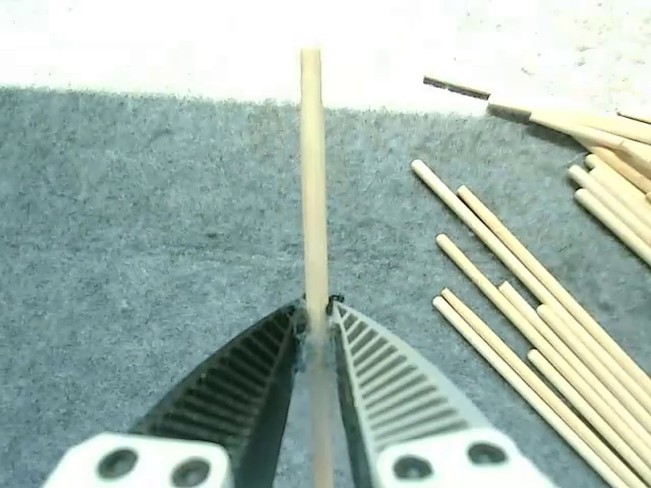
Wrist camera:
which one is more distant point x=440, y=320 or point x=127, y=20
A: point x=127, y=20
B: point x=440, y=320
=> A
Quick one: point x=93, y=180 or point x=538, y=174, which is farther out from the camera?
A: point x=93, y=180
B: point x=538, y=174
=> A
i need the depth for point x=350, y=156
A: 24 cm
B: 15 cm
=> A
How far does point x=192, y=76 lie from the point of view of this shot?
A: 26 cm
B: 16 cm
=> A
Say the depth of point x=398, y=47.
A: 12 cm
B: 24 cm
=> B
Using depth, how far is point x=192, y=76 from point x=440, y=320?
A: 10 cm
B: 19 cm
C: 5 cm
=> B
